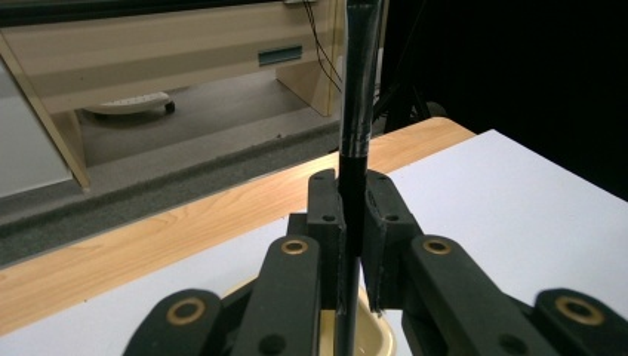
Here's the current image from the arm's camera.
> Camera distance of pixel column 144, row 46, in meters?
Approx. 1.094 m.
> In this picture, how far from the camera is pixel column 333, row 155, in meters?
Approx. 0.496 m.
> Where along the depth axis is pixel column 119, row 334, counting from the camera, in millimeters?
Approx. 264 mm.
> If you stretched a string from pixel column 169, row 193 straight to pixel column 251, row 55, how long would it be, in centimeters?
Approx. 65.2 cm.
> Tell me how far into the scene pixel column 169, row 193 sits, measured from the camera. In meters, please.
Approx. 1.270 m.
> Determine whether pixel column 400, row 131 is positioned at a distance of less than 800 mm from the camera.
Yes.
